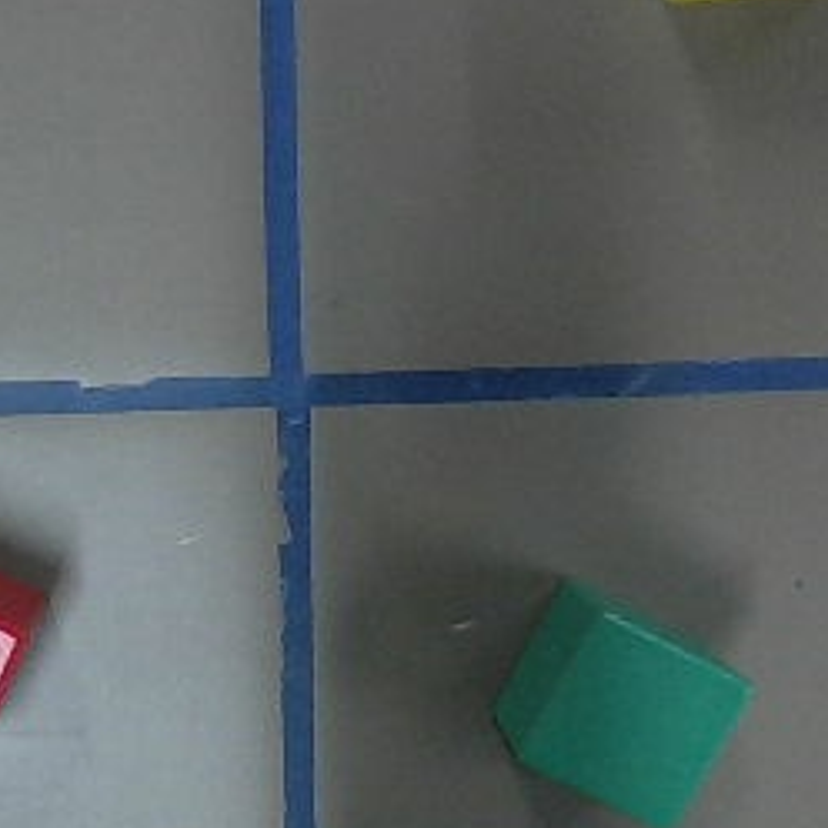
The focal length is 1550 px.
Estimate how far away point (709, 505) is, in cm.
46.9
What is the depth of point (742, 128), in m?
0.447
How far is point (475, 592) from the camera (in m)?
0.475
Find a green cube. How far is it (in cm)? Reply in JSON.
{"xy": [615, 706], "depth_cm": 43.0}
